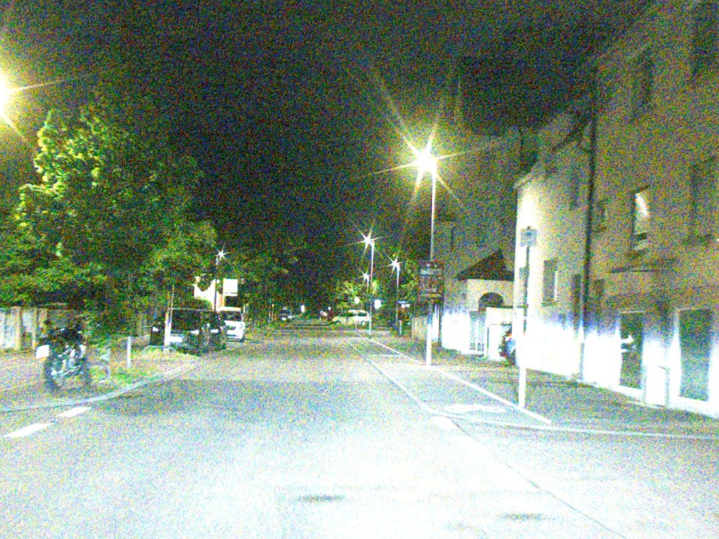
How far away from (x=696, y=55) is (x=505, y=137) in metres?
27.3

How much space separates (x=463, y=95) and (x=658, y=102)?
27.6 m

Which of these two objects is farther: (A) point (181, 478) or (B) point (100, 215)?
(B) point (100, 215)

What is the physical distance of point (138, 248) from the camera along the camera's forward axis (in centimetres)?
2443

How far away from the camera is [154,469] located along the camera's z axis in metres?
11.0

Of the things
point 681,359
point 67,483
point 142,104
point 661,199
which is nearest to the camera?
point 67,483

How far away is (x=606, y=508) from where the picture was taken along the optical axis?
9.05 metres

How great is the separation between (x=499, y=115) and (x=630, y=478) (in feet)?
125

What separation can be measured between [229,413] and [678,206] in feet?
28.7

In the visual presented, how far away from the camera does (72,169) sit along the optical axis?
23677 millimetres

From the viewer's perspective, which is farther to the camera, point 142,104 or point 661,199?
point 142,104

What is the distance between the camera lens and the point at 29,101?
125ft

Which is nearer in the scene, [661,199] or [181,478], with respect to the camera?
[181,478]

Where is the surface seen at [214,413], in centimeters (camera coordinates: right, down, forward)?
(-220, 209, 1681)

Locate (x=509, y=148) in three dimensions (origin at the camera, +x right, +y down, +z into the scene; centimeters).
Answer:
(615, -472, 4557)

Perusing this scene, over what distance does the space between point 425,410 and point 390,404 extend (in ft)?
3.79

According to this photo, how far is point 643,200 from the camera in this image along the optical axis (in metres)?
22.2

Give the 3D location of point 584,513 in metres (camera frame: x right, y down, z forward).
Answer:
(1.80, 1.85, 8.79)

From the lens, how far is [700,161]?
18.8 meters

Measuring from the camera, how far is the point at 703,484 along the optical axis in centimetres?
1033

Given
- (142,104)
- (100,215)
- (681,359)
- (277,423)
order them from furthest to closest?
(142,104) > (100,215) > (681,359) > (277,423)

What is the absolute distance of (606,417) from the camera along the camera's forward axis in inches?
660

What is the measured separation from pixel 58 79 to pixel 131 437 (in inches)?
986
